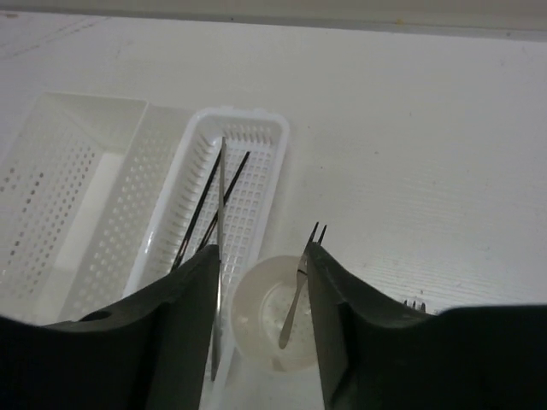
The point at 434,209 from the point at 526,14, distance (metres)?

approx 0.260 m

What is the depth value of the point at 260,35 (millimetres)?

Somewhere near 424 mm.

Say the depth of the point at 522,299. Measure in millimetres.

It's roughly 268 mm from the lens.

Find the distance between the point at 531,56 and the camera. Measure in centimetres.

Looks like 34.5 cm.

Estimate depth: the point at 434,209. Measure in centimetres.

Maybe 30.6 cm.

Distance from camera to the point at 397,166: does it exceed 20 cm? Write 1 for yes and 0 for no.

1

